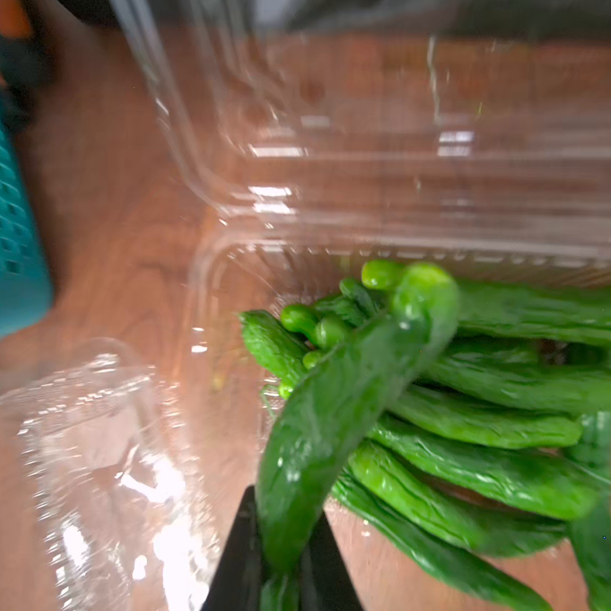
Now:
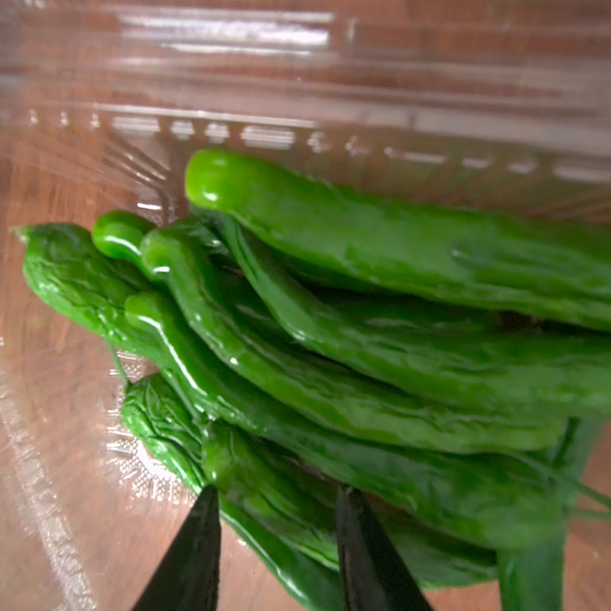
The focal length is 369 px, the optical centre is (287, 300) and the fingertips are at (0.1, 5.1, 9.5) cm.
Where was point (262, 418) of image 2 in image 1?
[389, 432]
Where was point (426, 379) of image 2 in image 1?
[496, 389]
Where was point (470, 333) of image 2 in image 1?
[517, 361]
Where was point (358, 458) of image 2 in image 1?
[457, 456]
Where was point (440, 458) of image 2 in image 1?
[509, 453]
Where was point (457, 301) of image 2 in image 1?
[509, 335]
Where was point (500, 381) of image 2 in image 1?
[540, 389]
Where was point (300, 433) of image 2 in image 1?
[417, 441]
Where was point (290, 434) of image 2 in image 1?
[409, 443]
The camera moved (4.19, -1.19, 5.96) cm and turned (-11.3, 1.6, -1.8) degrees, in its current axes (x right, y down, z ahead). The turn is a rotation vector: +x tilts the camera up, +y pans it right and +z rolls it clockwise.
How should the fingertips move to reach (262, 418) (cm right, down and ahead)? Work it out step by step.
Match in image 1: (389, 432)
Lens distortion: small
Without the rotation = (389, 432) rotated by (11.3, -1.6, 1.8) degrees = (370, 357)
Parallax in x = 370 - 262 = 108 px
Pixels from centre = 370 - 287 = 83 px
Depth = (focal length × move right - pixels from centre × move ahead) / parallax = (369 × 4.19 - 83 × 5.96) / 108 = (1546.11 - 494.68) / 108 = 1051.43 / 108 = 9.7 cm
Right of the camera ≈ -0.7 cm
Down from the camera ≈ 2.9 cm
From the fingertips = (right, down, depth) - fingertips = (-0.7, 2.9, 9.7) - (0.1, 5.1, 9.5) = (-0.8, -2.2, 0.2) cm
Between the fingers? maybe
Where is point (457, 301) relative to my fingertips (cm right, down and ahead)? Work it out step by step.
Match in image 1: (509, 335)
Lens distortion: small
Without the rotation = (509, 335) rotated by (11.3, -1.6, 1.8) degrees = (495, 269)
Parallax in x = 495 - 457 = 38 px
Pixels from centre = 495 - 287 = 208 px
Depth = (focal length × move right - pixels from centre × move ahead) / parallax = (369 × 4.19 - 208 × 5.96) / 38 = (1546.11 - 1239.68) / 38 = 306.43 / 38 = 8.1 cm
Right of the camera = (x - centre x) × depth / focal length = (457 - 287) × 8.1 / 369 = 3.7 cm
Down from the camera = (y - centre y) × depth / focal length = (301 - 300) × 8.1 / 369 = 0.0 cm
From the fingertips = (right, down, depth) - fingertips = (3.7, 0.0, 8.1) - (0.1, 5.1, 9.5) = (3.6, -5.1, -1.4) cm
Between the fingers? no
